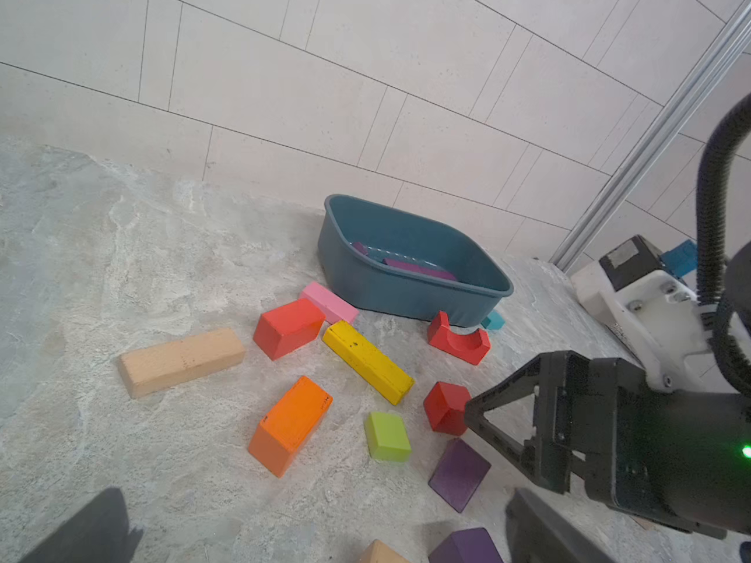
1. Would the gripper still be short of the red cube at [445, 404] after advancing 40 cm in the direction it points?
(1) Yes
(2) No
(2)
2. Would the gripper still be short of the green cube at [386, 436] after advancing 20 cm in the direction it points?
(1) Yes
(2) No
(2)
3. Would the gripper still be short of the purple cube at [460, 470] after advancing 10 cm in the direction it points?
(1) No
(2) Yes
(2)
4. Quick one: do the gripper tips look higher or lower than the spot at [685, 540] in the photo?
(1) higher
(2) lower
(1)
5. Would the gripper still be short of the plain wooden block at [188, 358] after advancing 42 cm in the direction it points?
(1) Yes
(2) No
(2)
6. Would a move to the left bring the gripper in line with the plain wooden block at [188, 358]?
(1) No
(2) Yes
(2)
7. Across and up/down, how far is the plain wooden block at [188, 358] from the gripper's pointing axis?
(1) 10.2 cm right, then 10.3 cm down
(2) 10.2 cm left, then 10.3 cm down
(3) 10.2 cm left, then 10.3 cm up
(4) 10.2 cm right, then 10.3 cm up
(2)
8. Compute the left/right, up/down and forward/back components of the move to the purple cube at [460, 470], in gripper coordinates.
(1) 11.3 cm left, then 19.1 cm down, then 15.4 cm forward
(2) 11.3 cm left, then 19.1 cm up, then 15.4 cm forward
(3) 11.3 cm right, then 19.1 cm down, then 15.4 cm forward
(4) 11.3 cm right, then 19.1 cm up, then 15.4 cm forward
(3)
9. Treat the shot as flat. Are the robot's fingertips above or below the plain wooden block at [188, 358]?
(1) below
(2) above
(1)
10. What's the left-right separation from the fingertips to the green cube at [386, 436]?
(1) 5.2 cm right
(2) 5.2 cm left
(1)
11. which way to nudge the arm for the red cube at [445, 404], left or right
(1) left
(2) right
(2)
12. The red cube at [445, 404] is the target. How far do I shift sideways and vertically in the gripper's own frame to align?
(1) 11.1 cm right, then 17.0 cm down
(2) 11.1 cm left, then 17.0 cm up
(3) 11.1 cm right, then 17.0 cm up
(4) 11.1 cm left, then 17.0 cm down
(1)
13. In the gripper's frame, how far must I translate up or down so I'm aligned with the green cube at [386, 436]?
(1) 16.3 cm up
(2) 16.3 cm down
(2)
